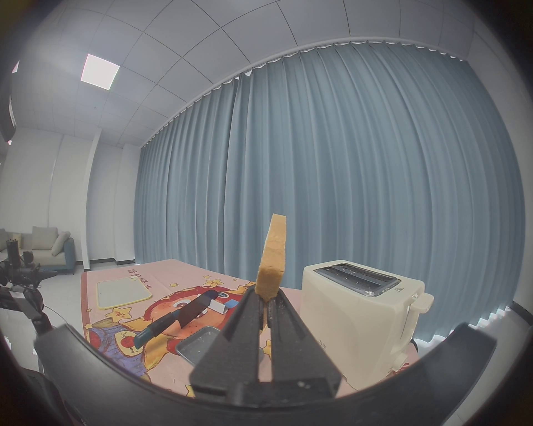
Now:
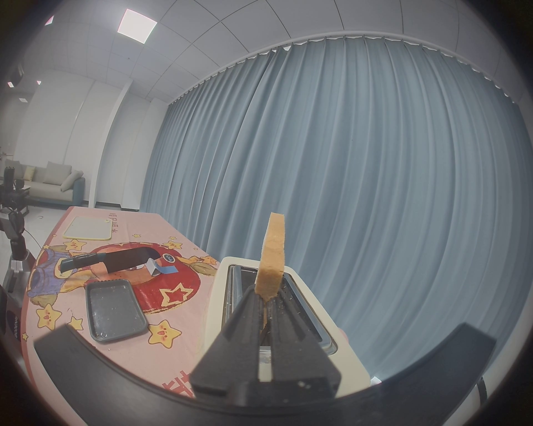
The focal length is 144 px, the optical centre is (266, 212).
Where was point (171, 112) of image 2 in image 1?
[146, 155]
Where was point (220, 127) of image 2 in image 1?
[205, 161]
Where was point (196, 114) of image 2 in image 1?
[174, 152]
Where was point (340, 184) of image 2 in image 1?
[333, 188]
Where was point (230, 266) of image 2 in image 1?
[315, 271]
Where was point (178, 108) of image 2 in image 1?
[153, 150]
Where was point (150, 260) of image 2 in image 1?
[213, 301]
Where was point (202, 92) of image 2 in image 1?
[174, 130]
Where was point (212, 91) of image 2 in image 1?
[185, 127]
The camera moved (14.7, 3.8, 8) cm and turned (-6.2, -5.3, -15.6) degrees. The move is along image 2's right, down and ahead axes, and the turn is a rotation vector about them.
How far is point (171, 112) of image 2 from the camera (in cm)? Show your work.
In image 1: (146, 155)
Lens distortion: too large to triangulate
Depth by eye ≈ 238.9 cm
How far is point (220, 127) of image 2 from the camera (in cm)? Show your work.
In image 1: (205, 161)
Lens distortion: too large to triangulate
Depth by eye ≈ 135.7 cm
